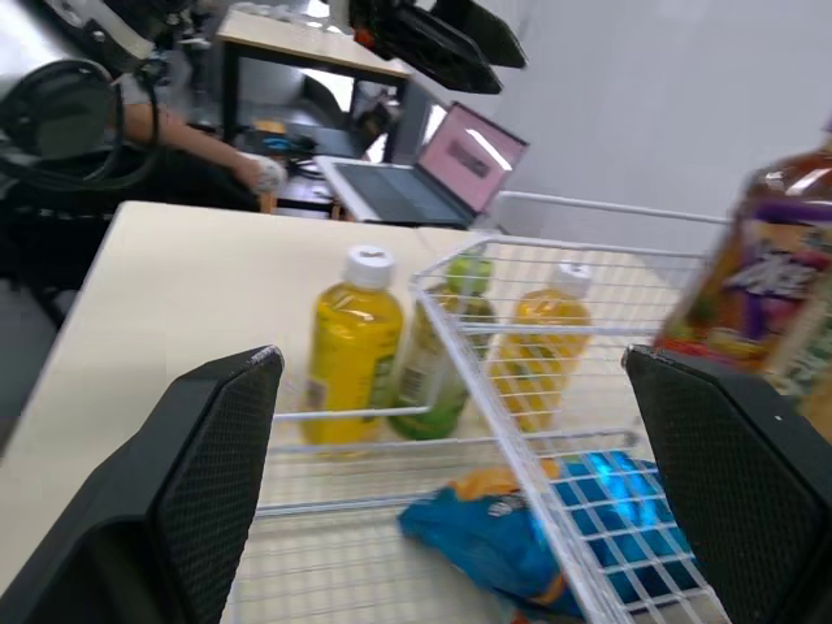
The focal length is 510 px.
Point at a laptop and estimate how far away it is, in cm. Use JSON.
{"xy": [429, 169], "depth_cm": 129.7}
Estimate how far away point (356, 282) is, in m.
0.344
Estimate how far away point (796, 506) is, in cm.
6.0
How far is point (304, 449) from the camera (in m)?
0.394
